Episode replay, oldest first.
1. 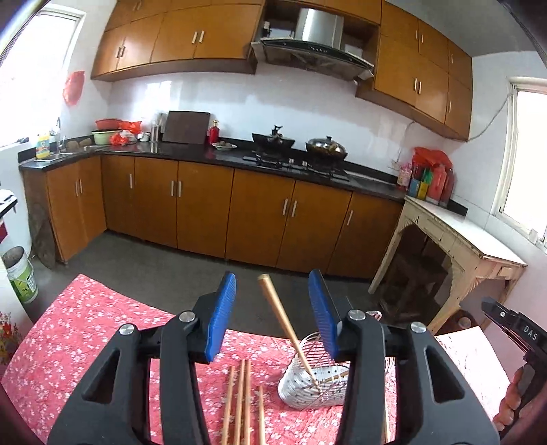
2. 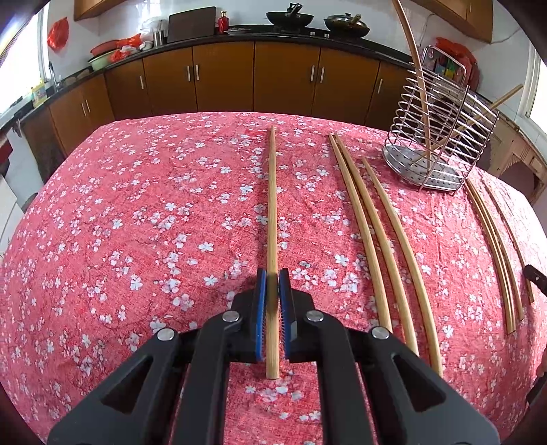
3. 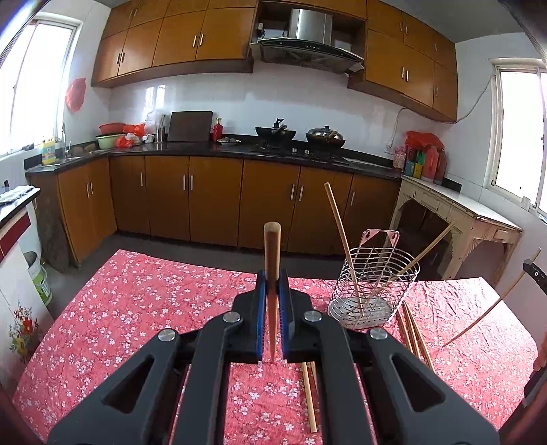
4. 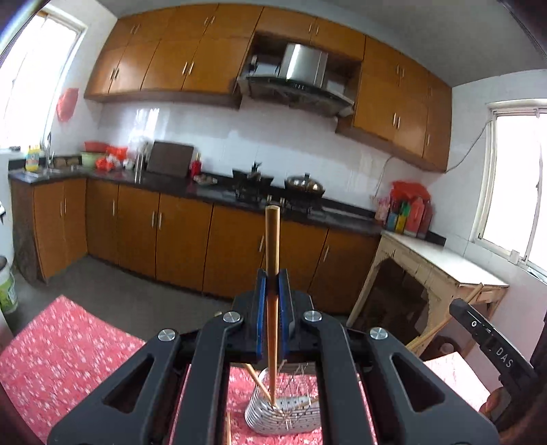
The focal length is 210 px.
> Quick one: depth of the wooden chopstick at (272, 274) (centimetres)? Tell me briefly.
Depth: 11.3 cm.
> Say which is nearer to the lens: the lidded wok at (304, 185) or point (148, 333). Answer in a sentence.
Point (148, 333) sits closer.
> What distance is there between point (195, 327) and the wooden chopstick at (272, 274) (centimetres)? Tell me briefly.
Best guess: 129.0 cm.
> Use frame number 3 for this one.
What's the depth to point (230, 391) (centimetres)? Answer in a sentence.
Point (230, 391) sits about 20.9 cm away.
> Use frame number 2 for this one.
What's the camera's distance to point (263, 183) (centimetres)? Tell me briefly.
Maybe 18.9 cm.
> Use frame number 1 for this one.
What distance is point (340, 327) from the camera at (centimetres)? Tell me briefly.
About 7.1 cm.
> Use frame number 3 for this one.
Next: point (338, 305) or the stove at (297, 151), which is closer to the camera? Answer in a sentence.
Point (338, 305) is closest.
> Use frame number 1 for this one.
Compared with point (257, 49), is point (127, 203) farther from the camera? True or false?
true
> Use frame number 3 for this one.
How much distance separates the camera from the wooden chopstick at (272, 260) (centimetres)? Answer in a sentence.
Its depth is about 10.5 cm.
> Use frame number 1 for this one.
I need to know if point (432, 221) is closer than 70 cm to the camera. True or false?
false
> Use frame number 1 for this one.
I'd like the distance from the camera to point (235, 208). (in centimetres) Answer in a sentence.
Its depth is about 135.4 cm.
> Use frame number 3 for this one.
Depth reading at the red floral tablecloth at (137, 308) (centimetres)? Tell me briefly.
Around 30.1 cm.
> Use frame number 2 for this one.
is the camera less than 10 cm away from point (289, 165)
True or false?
false
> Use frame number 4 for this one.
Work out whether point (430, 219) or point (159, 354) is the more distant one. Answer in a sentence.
Point (430, 219) is deeper.
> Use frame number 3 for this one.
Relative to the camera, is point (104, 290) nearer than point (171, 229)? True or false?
true
